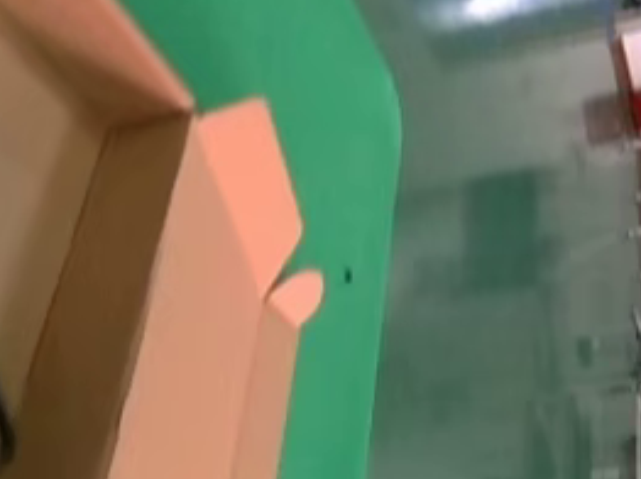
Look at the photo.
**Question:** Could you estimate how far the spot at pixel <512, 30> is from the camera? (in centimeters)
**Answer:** 430.1 cm

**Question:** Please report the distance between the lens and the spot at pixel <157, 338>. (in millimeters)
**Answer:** 460 mm

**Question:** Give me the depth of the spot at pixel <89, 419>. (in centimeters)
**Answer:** 42.1 cm

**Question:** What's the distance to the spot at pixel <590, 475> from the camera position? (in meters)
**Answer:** 4.114 m

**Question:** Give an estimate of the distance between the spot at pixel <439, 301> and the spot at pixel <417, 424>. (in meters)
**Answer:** 0.465 m

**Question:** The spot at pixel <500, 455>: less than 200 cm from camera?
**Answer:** No

